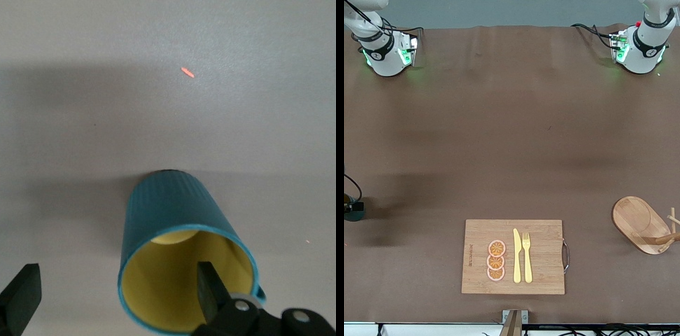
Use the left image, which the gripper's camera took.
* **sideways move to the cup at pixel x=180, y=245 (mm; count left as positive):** -51
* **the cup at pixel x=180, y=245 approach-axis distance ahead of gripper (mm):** 79
